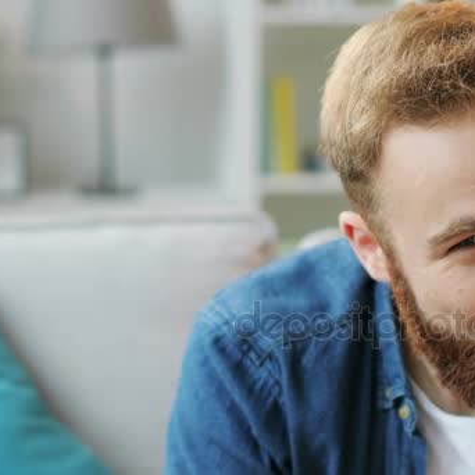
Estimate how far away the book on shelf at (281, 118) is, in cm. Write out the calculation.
Edge pixels: (281, 75), (284, 174)
Actual size ≈ 29.6 cm
Size in the image = √((284 − 281)² + (174 − 75)²) = 99 px
Focal length ≈ 1060 px
Depth = focal length × actual size ÷ size in the image = 1060 × 29.6 ÷ 99 = 316.9 cm
